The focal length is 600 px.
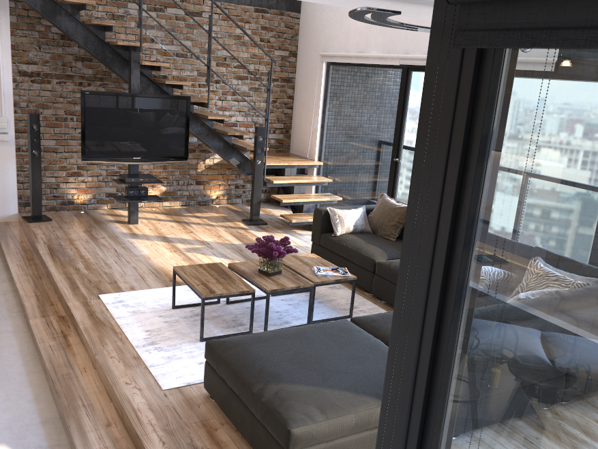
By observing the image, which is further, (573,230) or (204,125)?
(204,125)

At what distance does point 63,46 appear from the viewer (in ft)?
23.0

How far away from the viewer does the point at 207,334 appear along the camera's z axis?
432cm

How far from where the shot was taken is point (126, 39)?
7.35 metres

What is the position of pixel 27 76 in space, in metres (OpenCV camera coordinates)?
(-3.08, -1.68, 6.90)

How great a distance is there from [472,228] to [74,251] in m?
5.38

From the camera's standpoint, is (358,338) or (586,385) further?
(358,338)

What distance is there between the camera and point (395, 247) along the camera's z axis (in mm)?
5674

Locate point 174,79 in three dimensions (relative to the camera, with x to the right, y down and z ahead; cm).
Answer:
(-158, -185, 777)

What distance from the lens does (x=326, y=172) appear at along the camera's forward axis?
26.9 feet

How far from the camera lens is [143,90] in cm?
714

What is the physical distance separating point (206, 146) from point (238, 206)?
0.94 m

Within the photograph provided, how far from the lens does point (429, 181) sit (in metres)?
1.28

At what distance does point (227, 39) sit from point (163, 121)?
3.93ft

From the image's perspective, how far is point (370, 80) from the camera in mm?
7283

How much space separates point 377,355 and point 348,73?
5018mm

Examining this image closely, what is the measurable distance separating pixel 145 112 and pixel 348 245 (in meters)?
2.81

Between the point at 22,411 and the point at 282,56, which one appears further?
the point at 282,56

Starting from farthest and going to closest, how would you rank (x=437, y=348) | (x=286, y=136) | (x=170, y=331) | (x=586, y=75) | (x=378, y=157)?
(x=286, y=136) → (x=378, y=157) → (x=170, y=331) → (x=437, y=348) → (x=586, y=75)

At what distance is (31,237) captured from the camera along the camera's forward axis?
20.7 feet

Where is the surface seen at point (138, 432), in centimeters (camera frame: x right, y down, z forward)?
(-83, 108, 311)

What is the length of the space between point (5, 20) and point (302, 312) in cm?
472

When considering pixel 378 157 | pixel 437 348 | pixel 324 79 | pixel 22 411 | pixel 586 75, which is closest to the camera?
pixel 586 75
